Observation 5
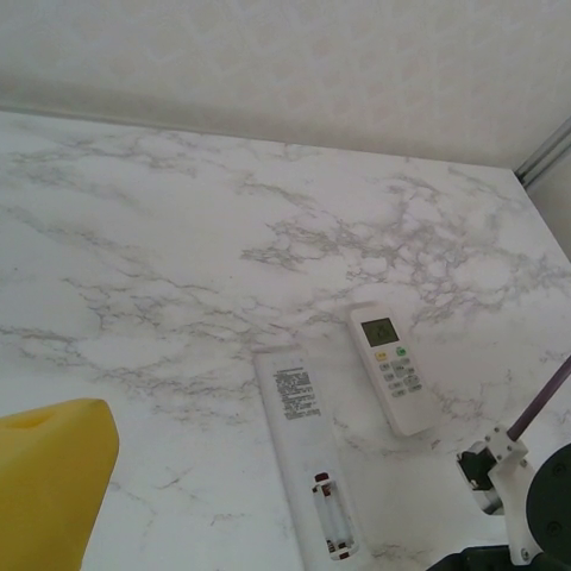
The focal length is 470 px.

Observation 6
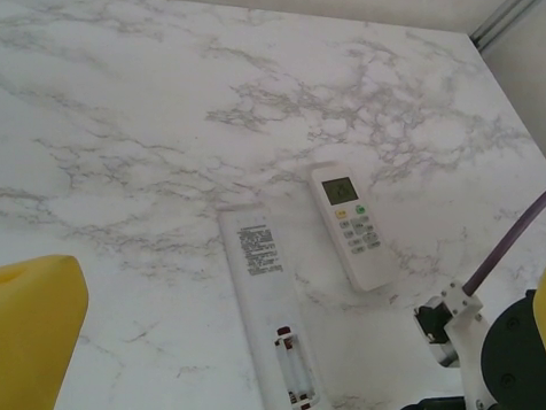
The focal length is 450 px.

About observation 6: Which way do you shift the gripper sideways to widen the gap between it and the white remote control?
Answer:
left
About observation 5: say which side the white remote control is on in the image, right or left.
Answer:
right
